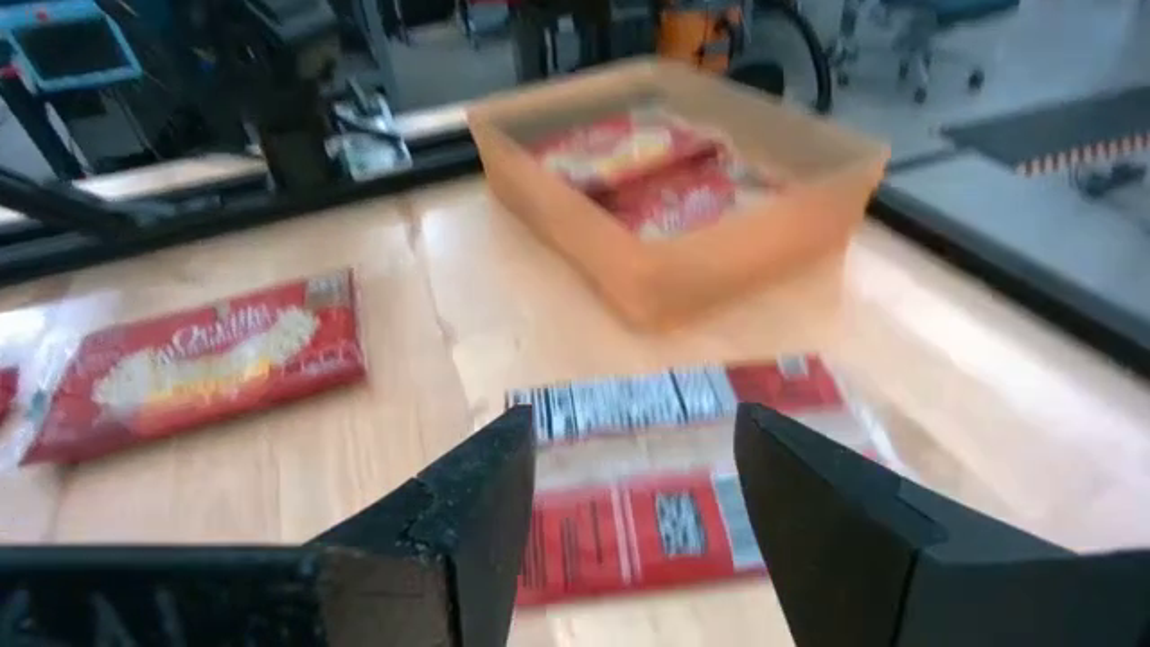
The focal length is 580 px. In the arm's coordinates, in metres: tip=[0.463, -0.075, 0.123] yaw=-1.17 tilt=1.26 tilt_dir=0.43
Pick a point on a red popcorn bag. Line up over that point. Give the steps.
Red popcorn bag: at (157, 376)
Going straight down, the gripper lands: below the image
Offset right in the image ≈ -0.246 m
Offset up in the image ≈ 0.149 m
Image right, in the arm's axes = (cos(yaw), sin(yaw)) = (cos(-1.17), sin(-1.17)) = (0.390, -0.921)
Image up, in the arm's axes = (-sin(yaw), cos(yaw)) = (0.921, 0.390)
Move = offset right × image right + offset up × image up = -0.246 × (0.390, -0.921) + 0.149 × (0.921, 0.390) = (0.041, 0.285) m
New position = tip + move = (0.463, -0.075) + (0.041, 0.285) = (0.504, 0.210) m
Length of the move = √(0.041² + 0.285²) = 0.288 m
Lined up before the move (within 0.02 m)? 0.288 ≥ 0.02, so no
